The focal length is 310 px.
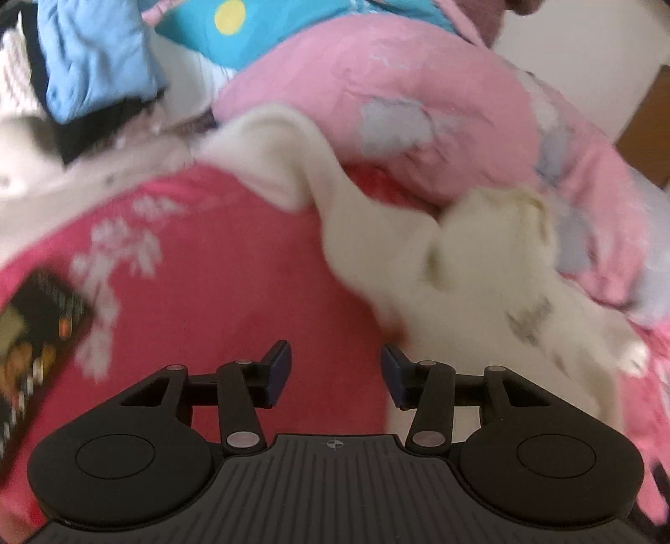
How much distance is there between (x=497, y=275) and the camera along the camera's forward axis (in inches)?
10.29

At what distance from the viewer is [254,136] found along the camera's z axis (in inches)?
10.72

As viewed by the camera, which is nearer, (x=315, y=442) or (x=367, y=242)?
(x=315, y=442)

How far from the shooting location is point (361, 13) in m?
0.30

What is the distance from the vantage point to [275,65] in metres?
0.30

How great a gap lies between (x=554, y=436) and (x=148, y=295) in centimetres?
22.5

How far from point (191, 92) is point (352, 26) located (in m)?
0.21

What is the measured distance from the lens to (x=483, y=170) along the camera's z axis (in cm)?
32.0

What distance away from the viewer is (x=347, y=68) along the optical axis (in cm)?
29.6

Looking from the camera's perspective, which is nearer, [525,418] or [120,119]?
[525,418]

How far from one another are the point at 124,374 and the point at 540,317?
1.113ft

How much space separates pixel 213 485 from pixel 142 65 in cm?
26.9

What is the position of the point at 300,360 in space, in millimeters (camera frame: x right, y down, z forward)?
(-24, 56, 203)

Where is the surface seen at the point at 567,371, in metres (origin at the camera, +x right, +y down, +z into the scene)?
(0.248, 0.103, 0.259)

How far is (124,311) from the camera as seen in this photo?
172 mm

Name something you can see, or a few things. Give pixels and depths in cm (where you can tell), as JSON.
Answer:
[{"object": "red floral blanket", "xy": [210, 268], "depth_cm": 22.2}, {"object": "cream white fleece garment", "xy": [423, 268], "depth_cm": 24.0}, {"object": "dark printed packet", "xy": [34, 335]}]

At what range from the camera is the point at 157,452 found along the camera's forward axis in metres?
0.05

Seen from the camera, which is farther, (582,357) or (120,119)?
(582,357)
